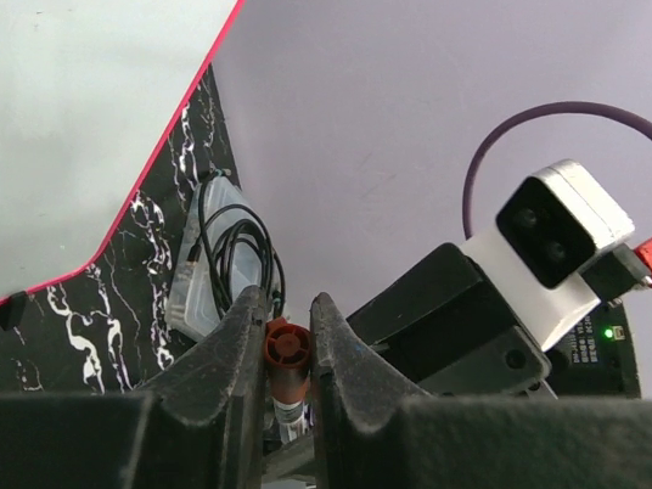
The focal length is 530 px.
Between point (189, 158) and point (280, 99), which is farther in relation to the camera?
point (280, 99)

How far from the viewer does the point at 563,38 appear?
660 mm

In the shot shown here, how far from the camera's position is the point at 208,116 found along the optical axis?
2.425ft

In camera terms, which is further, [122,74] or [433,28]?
[433,28]

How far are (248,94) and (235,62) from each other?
52mm

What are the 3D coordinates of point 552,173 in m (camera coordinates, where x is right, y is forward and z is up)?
(0.095, 0.224, 0.030)

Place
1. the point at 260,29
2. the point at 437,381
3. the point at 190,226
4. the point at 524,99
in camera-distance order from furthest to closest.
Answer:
the point at 260,29 > the point at 524,99 > the point at 190,226 > the point at 437,381

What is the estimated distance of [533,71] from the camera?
0.678 metres

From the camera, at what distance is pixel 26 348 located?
41.4 cm

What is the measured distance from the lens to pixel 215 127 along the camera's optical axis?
75.1 centimetres

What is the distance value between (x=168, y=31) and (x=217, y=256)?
1.147 ft

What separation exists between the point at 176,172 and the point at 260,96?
0.217 m

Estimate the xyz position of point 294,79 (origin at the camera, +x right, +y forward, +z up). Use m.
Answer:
(-0.047, 0.772, 0.244)

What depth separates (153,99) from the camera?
33.6cm

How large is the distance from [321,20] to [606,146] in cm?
41.3

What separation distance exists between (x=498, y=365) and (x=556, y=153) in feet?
1.817

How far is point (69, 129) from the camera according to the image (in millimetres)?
289

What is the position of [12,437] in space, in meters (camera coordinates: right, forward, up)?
(-0.019, 0.031, -0.012)

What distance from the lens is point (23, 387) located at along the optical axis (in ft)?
1.340

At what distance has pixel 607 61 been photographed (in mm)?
652

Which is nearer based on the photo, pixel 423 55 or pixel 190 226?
pixel 190 226

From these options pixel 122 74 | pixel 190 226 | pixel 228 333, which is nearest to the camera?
pixel 228 333

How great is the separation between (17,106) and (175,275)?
383 millimetres
